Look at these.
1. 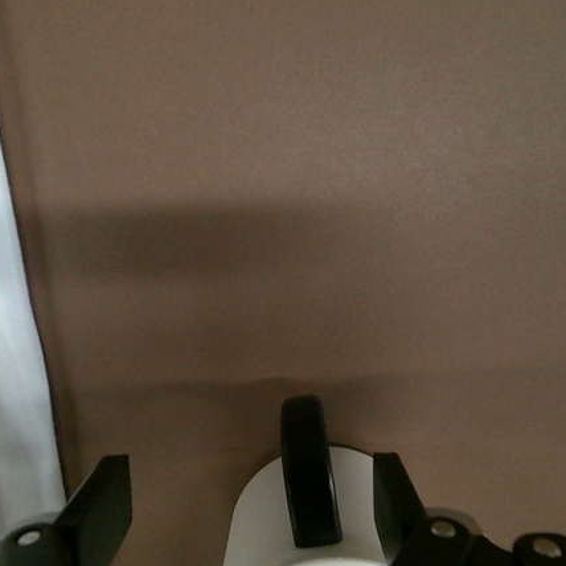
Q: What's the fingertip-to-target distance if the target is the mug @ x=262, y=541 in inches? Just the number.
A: 1.5
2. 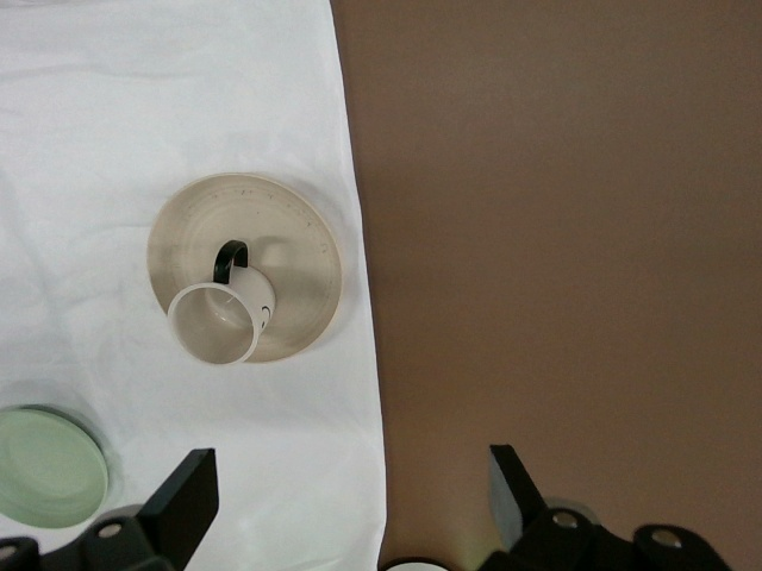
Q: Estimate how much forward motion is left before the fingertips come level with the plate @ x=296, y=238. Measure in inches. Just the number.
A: 15.2
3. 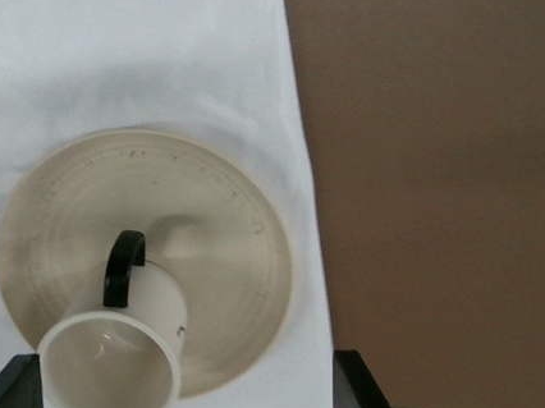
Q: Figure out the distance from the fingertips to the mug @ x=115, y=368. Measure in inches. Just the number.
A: 10.9
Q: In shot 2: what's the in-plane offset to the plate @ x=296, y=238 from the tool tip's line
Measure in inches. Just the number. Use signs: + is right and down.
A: [-3.4, -2.9]
